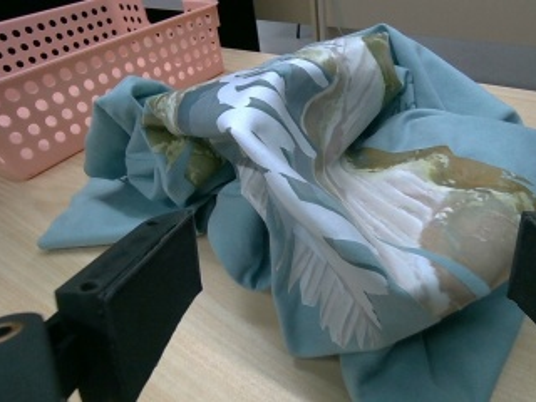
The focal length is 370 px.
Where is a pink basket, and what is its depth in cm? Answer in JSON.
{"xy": [86, 29], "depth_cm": 50.0}
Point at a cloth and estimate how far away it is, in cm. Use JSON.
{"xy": [372, 171], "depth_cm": 18.0}
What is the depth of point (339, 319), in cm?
15.7
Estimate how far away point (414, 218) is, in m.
0.148
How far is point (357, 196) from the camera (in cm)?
17.0
